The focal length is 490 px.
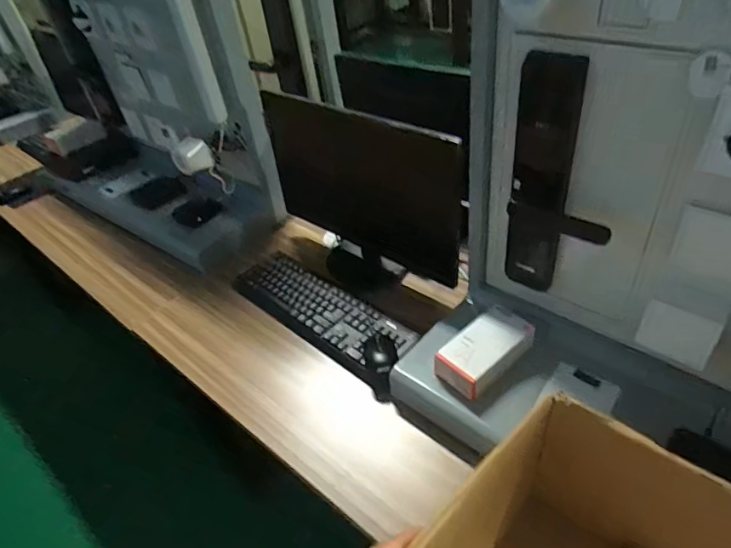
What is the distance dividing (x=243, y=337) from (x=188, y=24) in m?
0.660

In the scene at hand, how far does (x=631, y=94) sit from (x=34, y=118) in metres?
2.507

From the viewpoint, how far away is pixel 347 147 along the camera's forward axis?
1.185 m

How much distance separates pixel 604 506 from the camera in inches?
28.13

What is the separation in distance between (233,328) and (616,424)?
2.493 ft

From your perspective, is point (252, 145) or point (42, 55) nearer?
point (252, 145)

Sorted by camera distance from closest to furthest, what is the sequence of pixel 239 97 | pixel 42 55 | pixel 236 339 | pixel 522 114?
1. pixel 522 114
2. pixel 236 339
3. pixel 239 97
4. pixel 42 55

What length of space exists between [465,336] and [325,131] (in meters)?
0.629

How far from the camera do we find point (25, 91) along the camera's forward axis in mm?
2263

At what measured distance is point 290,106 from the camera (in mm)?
1130

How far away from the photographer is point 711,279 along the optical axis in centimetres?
58.4

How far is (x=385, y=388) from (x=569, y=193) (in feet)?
1.436

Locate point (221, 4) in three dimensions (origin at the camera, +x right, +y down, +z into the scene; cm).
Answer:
(-29.9, -56.2, 103.2)

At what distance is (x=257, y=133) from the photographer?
46.71 inches

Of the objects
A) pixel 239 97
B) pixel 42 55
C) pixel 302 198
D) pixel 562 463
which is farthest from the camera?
pixel 42 55

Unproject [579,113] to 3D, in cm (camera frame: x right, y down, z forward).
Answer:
(27.7, -20.8, 62.0)

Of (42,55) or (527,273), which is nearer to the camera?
(527,273)

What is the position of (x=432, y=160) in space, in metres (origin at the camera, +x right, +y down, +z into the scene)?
(0.170, -0.285, 1.218)

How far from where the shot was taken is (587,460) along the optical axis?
734 mm

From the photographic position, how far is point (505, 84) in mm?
655

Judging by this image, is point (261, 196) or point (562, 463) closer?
point (562, 463)

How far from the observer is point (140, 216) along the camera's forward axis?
1.365 meters

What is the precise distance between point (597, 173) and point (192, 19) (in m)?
0.870
